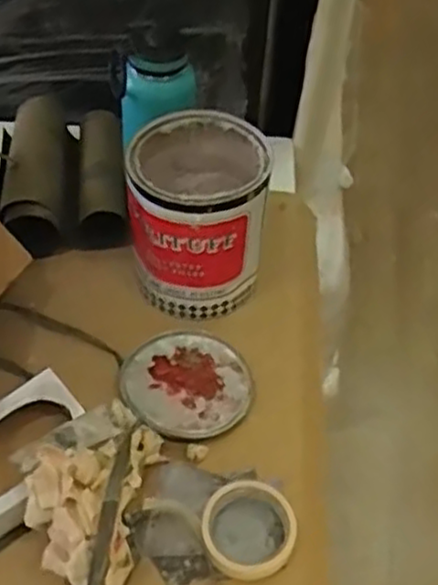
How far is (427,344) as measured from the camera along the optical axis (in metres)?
1.836

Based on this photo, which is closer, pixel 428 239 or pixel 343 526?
pixel 343 526

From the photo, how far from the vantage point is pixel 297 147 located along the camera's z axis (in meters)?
1.204

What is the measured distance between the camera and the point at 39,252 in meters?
0.991

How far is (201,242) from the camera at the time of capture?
0.824 metres

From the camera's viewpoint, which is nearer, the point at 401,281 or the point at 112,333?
the point at 112,333

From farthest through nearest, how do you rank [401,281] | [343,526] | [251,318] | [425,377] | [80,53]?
[401,281] → [425,377] → [343,526] → [80,53] → [251,318]

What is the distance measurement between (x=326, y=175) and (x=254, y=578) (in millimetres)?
769

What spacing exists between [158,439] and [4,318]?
247mm

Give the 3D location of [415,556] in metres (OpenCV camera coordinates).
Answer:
(0.416, 0.559, 1.547)

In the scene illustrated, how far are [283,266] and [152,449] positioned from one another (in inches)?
11.84

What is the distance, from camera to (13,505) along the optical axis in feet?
2.333

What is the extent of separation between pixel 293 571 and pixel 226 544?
0.246ft

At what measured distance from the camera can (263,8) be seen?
3.487 feet

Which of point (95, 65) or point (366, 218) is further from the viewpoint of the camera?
point (366, 218)

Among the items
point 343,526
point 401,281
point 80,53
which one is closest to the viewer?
point 80,53

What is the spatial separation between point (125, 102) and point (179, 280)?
21.9cm

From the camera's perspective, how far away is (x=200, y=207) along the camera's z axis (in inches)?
31.28

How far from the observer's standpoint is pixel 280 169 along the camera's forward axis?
1.147 metres

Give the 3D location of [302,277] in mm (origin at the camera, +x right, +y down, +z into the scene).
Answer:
(107, -19, 948)

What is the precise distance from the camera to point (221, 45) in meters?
1.053

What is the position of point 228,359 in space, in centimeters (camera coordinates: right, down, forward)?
(1.1, 8.1, 87.5)

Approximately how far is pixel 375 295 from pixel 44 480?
1.368 m
